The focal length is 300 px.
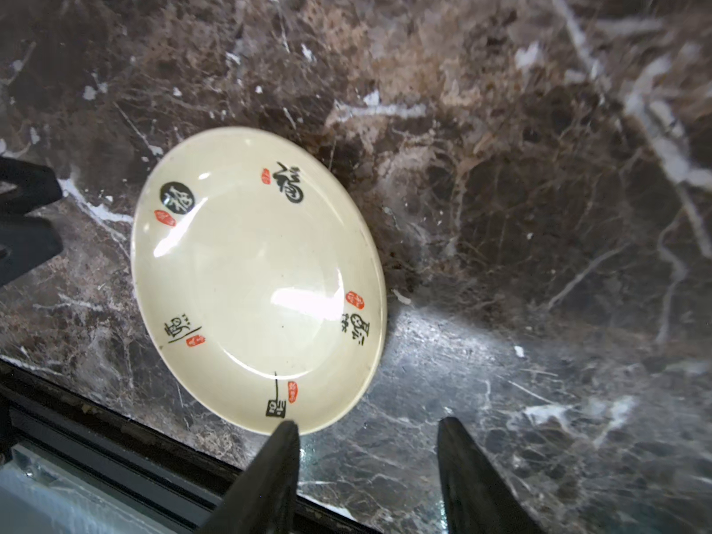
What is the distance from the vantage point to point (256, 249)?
162mm

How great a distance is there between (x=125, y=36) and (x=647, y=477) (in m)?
0.328

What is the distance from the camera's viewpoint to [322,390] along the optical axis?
16.0 cm

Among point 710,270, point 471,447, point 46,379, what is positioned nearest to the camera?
point 471,447

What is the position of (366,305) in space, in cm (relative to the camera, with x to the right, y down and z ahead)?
(0.5, 1.7, 14.0)

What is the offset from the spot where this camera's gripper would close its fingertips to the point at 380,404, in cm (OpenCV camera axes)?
(1.0, 2.1, 6.9)

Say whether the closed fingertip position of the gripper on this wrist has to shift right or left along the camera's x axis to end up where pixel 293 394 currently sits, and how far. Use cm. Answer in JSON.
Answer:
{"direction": "left", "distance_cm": 3.8}

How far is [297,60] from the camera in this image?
139mm

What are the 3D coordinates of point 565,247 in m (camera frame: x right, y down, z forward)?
(0.085, -0.007, 0.118)

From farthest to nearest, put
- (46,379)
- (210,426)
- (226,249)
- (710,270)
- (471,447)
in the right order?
(46,379) > (210,426) > (226,249) > (710,270) > (471,447)

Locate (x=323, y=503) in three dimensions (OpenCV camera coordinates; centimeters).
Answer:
(-2.1, 14.3, 19.5)

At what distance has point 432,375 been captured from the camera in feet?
0.490

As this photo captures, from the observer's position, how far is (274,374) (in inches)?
6.90

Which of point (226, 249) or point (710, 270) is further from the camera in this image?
point (226, 249)

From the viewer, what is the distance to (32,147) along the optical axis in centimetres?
21.3

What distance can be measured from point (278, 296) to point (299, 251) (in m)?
0.029

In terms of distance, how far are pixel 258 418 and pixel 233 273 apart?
7.8 centimetres

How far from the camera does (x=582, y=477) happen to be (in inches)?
5.32

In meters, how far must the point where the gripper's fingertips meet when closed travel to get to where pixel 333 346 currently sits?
0.066

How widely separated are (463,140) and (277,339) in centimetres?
13.4

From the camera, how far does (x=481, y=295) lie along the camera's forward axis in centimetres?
13.3

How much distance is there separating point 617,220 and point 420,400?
0.376ft

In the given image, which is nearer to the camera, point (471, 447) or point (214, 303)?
point (471, 447)

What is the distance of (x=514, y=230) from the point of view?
4.84 inches

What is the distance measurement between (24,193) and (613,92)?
262mm

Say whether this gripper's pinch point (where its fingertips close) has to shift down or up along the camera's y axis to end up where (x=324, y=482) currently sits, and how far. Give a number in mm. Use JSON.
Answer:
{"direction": "down", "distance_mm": 77}
